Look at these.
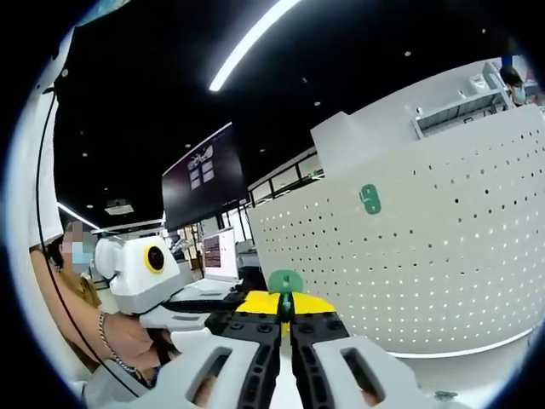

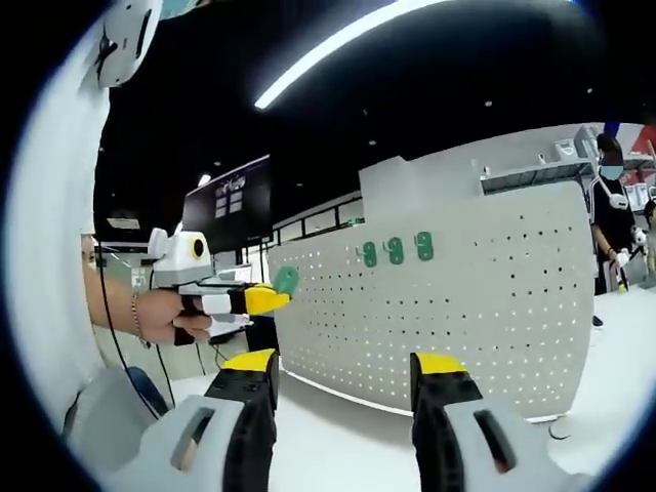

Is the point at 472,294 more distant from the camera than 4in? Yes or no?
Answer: yes
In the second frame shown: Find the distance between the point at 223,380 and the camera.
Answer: 2.8in
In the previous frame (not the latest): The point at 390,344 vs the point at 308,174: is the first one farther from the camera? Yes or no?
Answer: no
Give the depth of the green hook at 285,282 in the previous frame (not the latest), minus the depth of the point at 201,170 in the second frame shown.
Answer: -102.9in
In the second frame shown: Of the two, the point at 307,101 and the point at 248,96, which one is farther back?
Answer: the point at 307,101
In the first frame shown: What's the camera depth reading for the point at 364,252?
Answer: 10.5in
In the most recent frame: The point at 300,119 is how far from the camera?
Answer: 88.7in
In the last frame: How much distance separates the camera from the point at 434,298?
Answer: 12.0in
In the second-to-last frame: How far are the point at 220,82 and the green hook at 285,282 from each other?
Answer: 77.7in
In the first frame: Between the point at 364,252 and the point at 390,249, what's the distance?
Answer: 1.8in
